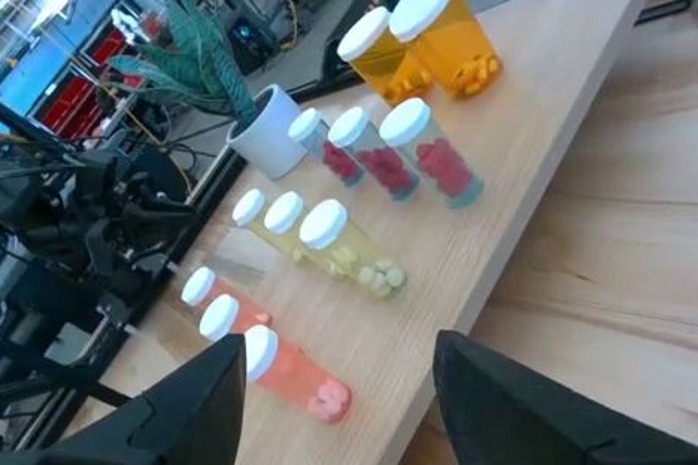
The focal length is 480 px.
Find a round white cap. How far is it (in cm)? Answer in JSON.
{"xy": [407, 118], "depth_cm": 24.6}
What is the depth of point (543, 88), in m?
0.284
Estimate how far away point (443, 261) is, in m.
0.261
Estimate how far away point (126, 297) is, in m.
0.688
